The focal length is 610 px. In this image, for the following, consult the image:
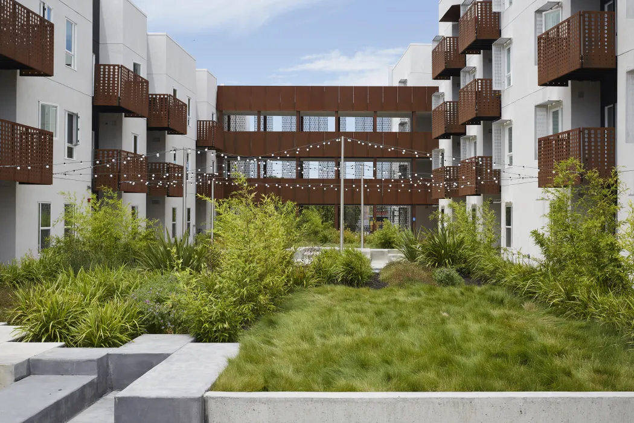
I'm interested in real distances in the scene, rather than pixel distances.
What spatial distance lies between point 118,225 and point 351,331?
1187cm

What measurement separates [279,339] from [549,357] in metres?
3.77

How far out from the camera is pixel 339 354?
8258 millimetres

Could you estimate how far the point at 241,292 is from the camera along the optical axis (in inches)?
410

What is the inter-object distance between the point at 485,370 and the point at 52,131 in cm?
1784

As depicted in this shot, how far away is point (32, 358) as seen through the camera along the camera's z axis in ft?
27.5

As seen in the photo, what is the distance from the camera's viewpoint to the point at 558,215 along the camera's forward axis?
12891 mm

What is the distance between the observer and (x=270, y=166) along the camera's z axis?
40.9m

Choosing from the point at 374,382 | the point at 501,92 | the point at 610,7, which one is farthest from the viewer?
the point at 501,92

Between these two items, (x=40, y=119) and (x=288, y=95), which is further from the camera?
(x=288, y=95)

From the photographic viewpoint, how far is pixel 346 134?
40.8m

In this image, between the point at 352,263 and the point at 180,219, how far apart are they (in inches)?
782

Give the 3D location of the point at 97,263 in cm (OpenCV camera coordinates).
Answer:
(-534, 126, 1493)

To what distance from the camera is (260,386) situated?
7.05 m

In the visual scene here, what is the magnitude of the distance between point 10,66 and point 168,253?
7991mm

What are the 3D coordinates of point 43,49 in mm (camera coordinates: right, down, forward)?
(-8177, -4823, 18312)

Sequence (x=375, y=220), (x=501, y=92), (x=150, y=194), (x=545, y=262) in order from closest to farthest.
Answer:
1. (x=545, y=262)
2. (x=501, y=92)
3. (x=150, y=194)
4. (x=375, y=220)

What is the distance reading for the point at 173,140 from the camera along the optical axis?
33.1 m

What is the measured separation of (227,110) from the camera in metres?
41.3

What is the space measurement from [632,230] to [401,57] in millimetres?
35991

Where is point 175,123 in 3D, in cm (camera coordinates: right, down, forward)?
(-706, -438, 3058)

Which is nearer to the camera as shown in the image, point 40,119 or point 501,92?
point 40,119

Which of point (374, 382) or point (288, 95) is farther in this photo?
point (288, 95)
